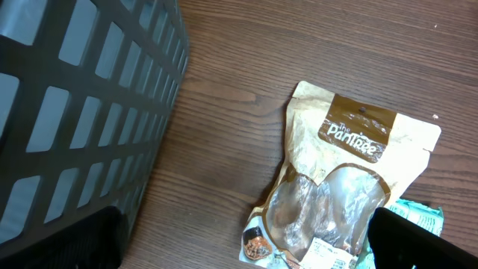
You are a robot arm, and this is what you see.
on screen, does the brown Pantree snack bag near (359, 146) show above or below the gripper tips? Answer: above
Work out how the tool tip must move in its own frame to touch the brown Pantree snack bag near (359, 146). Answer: right by 130 millimeters, down by 54 millimeters and forward by 159 millimeters
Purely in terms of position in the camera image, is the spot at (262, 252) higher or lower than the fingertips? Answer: lower
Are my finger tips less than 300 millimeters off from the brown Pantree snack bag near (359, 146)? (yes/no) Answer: yes
